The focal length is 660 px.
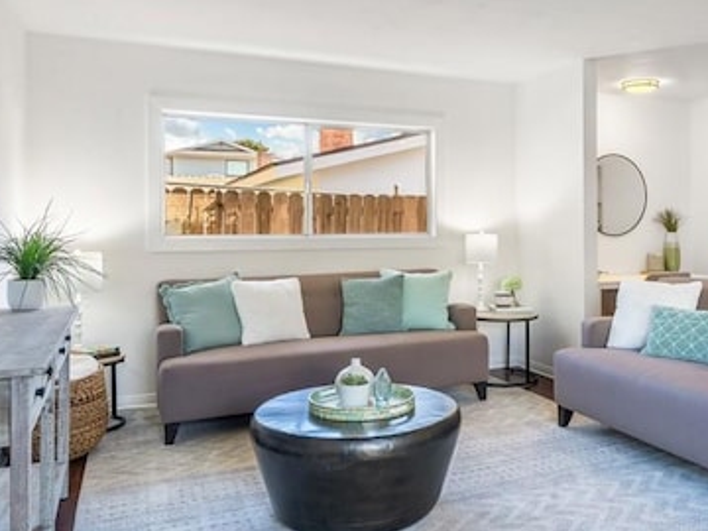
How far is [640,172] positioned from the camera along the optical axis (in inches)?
235

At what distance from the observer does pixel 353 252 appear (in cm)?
523

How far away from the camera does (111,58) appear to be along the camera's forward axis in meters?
4.70

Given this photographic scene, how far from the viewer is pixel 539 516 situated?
262 cm

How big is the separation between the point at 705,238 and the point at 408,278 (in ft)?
10.8

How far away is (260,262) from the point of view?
5.03 m

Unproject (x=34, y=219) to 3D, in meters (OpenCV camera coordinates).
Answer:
(-2.01, -0.30, 4.61)

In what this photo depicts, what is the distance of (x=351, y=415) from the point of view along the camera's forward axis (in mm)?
2671

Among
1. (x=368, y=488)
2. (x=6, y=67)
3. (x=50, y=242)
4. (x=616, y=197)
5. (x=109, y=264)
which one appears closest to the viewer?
(x=368, y=488)

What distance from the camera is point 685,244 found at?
615 centimetres

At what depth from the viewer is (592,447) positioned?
3415 mm

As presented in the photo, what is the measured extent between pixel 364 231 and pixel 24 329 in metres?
3.11

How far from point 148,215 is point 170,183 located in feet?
1.01

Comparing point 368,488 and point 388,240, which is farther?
point 388,240

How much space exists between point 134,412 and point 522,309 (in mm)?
2845

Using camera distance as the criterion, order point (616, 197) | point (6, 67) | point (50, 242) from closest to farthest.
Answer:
point (50, 242) < point (6, 67) < point (616, 197)

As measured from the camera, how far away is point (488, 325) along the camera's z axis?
216 inches

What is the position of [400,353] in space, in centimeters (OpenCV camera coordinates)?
(31, 57, 428)

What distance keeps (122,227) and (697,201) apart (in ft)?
16.8

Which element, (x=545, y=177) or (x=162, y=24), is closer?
(x=162, y=24)

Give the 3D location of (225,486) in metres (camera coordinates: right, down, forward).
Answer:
(-0.58, 1.03, 3.20)

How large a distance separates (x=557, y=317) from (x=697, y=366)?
1.97 m

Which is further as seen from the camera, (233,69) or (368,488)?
(233,69)
